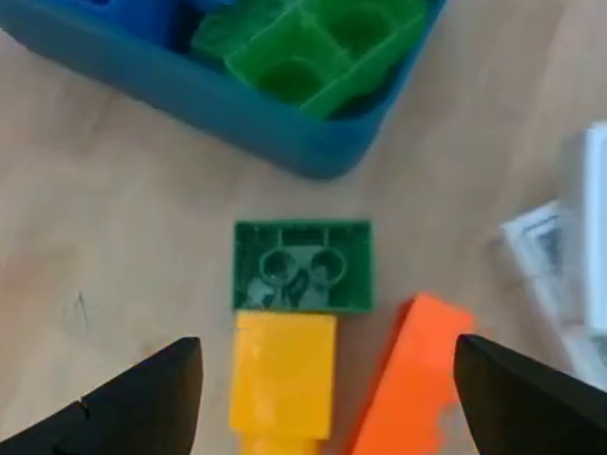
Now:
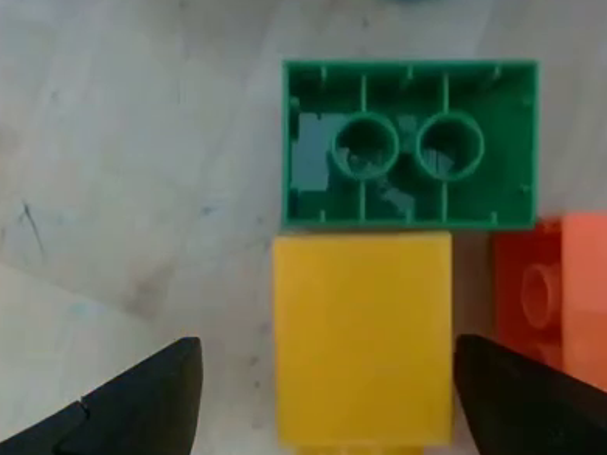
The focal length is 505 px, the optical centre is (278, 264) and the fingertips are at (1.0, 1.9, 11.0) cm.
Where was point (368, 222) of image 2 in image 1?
[283, 307]
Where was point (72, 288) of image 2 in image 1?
[102, 349]
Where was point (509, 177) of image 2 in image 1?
[360, 283]
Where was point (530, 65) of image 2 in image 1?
[367, 224]
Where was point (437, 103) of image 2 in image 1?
[321, 243]
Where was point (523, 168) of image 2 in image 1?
[366, 278]
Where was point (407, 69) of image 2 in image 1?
[303, 226]
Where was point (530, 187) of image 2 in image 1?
[370, 288]
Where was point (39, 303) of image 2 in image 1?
[80, 358]
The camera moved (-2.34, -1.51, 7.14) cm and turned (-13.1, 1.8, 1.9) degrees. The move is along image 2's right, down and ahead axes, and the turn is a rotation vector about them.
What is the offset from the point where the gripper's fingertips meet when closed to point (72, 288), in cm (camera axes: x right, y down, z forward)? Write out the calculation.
Same point in image 1: (102, 349)
Lens distortion: small
Without the rotation = (102, 349) rotated by (13.1, -1.8, -1.9) degrees = (87, 239)
Disparity in y = 239 - 288 = -49 px
Pixels from centre = 239 - 264 = -25 px
Depth = (focal length * move down - pixels from centre * move ahead) / disparity = (505 * (-1.51) - (-25) * 7.14) / (-49) = (-762.55 - (-178.5)) / (-49) = -584.05 / (-49) = 11.9 cm
Right of the camera = (x - centre x) * depth / focal length = (72 - 278) * 11.9 / 505 = -4.9 cm
Down from the camera = (y - centre y) * depth / focal length = (288 - 264) * 11.9 / 505 = 0.6 cm
From the fingertips = (right, down, depth) - fingertips = (-4.9, 0.6, 11.9) - (1.0, 1.9, 11.0) = (-5.9, -1.3, 0.9) cm
Would closing now pinch that exact spot? no
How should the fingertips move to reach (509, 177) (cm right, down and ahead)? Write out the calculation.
Same point in image 1: (360, 283)
Lens distortion: small
Without the rotation = (360, 283) rotated by (13.1, -1.8, -1.9) degrees = (344, 164)
Disparity in x = 344 - 509 = -165 px
Pixels from centre = 344 - 278 = 66 px
Depth = (focal length * move right - pixels from centre * move ahead) / disparity = (505 * (-2.34) - 66 * 7.14) / (-165) = (-1181.7 - 471.24) / (-165) = -1652.94 / (-165) = 10.0 cm
Right of the camera = (x - centre x) * depth / focal length = (509 - 278) * 10.0 / 505 = 4.6 cm
Down from the camera = (y - centre y) * depth / focal length = (177 - 264) * 10.0 / 505 = -1.7 cm
From the fingertips = (right, down, depth) - fingertips = (4.6, -1.7, 10.0) - (1.0, 1.9, 11.0) = (3.6, -3.6, -1.0) cm
Would closing now pinch that exact spot? no
